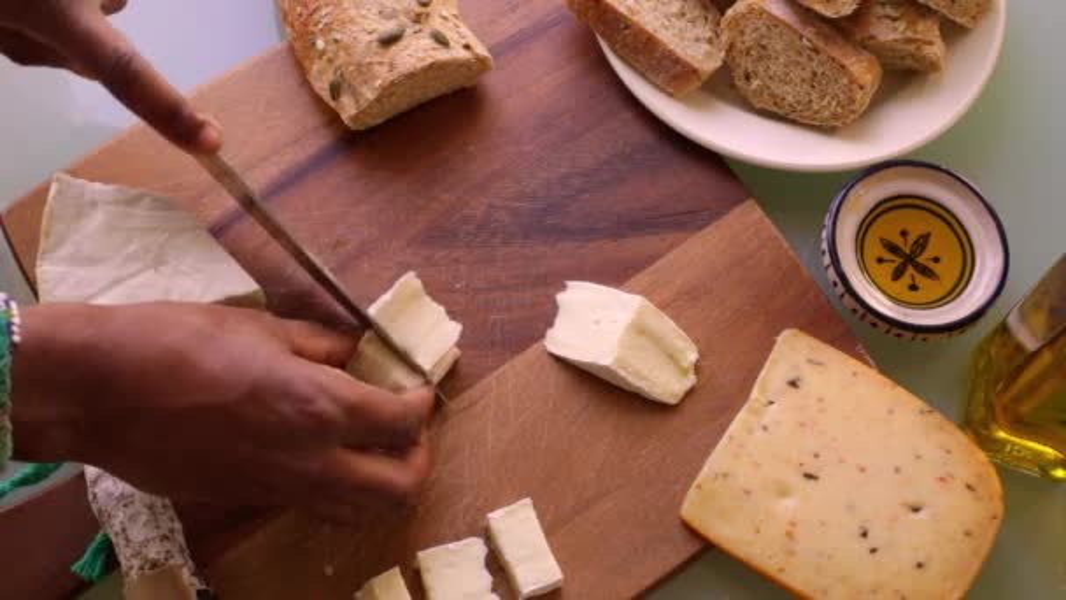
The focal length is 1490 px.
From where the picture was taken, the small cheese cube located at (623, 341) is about 24.2 in away.
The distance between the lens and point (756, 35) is 25.5 in.
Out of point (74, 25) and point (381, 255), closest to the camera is point (74, 25).
